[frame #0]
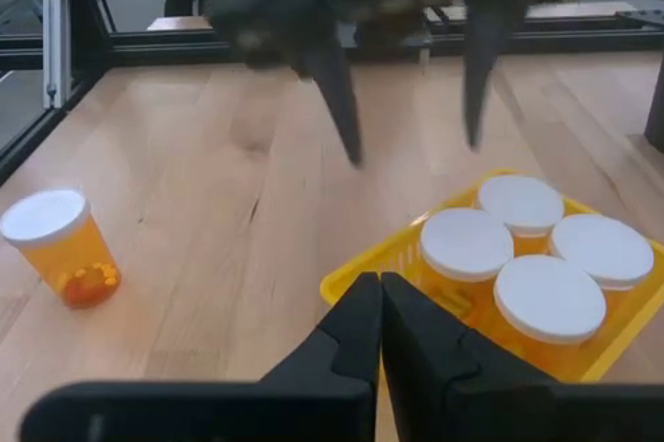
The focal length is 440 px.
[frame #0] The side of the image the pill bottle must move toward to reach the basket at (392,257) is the right.
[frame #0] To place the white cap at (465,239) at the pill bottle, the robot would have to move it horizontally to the left in the image.
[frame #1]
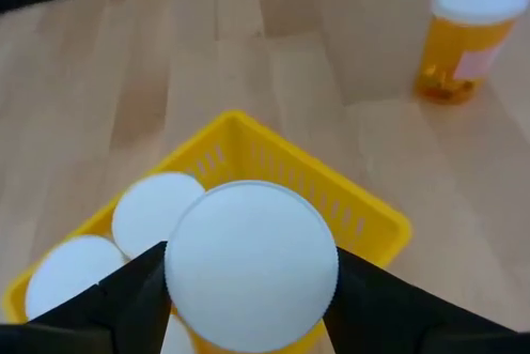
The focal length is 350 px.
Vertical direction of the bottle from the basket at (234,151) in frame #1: up
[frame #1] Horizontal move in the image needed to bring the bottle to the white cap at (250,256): left.
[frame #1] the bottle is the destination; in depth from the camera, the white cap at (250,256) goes farther
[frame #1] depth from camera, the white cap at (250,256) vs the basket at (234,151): closer
